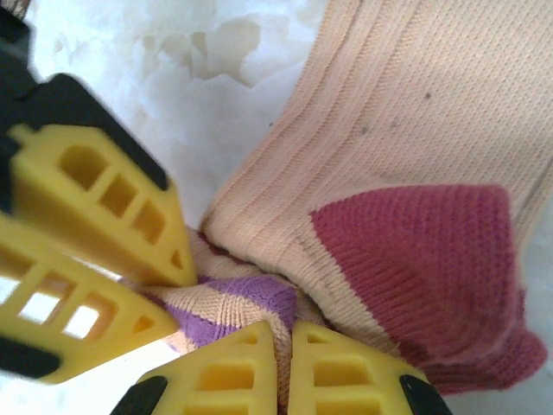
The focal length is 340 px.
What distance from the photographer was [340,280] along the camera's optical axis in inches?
3.42

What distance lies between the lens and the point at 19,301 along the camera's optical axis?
2.69 inches

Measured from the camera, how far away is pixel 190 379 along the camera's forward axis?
6.3cm

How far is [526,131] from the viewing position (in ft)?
0.272

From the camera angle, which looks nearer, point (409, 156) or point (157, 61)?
point (409, 156)

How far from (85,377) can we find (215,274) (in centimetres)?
13.5

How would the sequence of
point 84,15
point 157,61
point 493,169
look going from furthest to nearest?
1. point 84,15
2. point 157,61
3. point 493,169

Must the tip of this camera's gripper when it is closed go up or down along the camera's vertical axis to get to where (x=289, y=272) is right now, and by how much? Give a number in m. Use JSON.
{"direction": "up", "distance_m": 0.018}

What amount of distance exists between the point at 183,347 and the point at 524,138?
10.5 centimetres

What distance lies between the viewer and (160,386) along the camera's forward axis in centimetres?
6.0

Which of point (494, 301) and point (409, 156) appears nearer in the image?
point (494, 301)

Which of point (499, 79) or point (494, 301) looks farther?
point (499, 79)

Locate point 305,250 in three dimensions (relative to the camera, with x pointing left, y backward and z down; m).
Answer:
(-0.008, -0.093, 0.011)

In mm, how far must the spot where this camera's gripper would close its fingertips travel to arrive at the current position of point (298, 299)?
12

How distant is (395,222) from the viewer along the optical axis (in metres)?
0.073

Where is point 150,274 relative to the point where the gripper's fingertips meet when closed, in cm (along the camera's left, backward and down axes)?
(3.7, -0.4, -1.7)

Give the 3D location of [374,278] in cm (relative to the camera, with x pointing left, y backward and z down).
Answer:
(-2.3, -8.1, 1.6)

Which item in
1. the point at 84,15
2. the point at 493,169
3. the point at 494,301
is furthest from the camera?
the point at 84,15

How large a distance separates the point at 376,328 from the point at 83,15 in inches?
9.43

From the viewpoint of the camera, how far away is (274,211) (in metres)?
0.104

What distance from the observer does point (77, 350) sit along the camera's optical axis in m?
0.077

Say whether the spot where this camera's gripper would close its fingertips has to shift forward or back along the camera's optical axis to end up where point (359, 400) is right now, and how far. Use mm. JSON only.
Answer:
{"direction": "back", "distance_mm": 36}

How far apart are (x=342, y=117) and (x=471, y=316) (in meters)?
0.066

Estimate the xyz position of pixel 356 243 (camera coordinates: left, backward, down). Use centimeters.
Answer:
(-1.9, -8.2, 0.8)

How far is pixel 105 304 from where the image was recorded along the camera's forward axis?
0.085 metres

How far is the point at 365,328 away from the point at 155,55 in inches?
6.21
